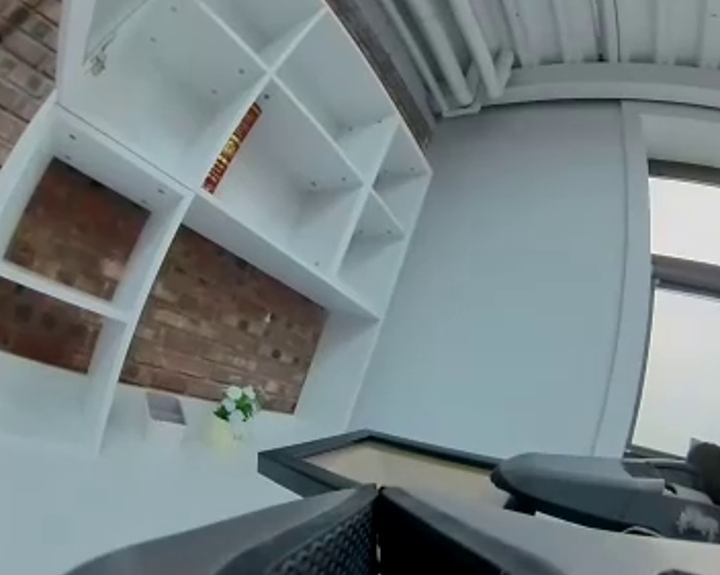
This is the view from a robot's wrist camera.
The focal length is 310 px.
**In this picture, how far from the camera is pixel [133, 314] in centimeters? Format: JSON**
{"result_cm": 48}

**How much more distant from the viewpoint is pixel [461, 166] than pixel [234, 238] in centimeters? Format: JSON**
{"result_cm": 89}

**What distance is pixel [152, 485] from the camera at in centimeters? Format: JSON**
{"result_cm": 41}

**I'm trying to tell which is farther from the camera, pixel [207, 467] or pixel [461, 84]. Format: JSON**
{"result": "pixel [461, 84]"}

